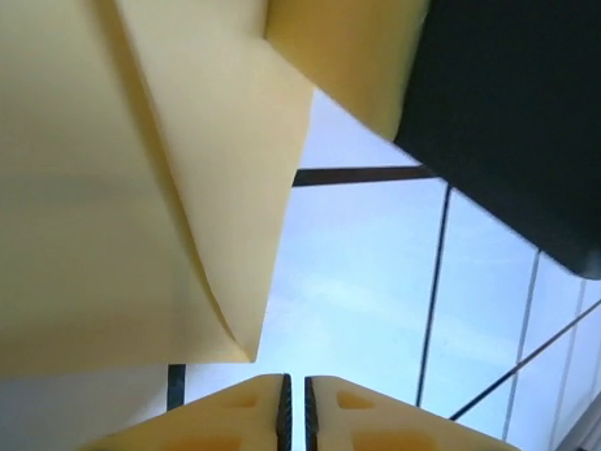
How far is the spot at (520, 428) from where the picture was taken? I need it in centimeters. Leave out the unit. 28.6
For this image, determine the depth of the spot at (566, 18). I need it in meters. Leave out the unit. 0.061
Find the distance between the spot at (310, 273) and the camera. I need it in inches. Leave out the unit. 4.8
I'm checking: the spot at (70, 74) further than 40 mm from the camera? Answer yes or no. Yes
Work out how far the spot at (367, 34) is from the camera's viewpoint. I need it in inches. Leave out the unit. 2.9
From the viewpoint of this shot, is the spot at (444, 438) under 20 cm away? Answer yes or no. Yes
